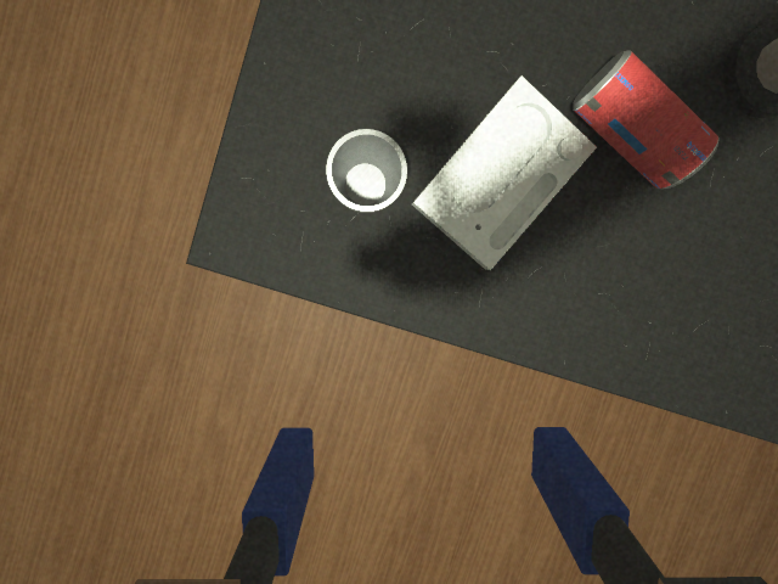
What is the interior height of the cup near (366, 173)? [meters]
0.098 m
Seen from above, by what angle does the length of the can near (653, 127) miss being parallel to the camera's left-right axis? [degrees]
40 deg
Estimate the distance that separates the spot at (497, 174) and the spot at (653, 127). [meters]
0.140 m
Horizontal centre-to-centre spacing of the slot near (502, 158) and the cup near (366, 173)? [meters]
0.133 m
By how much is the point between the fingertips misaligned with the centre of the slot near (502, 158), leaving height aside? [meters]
0.183 m
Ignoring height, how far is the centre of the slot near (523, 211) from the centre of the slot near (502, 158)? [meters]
0.055 m
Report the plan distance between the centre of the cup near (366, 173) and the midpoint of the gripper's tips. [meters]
0.116 m
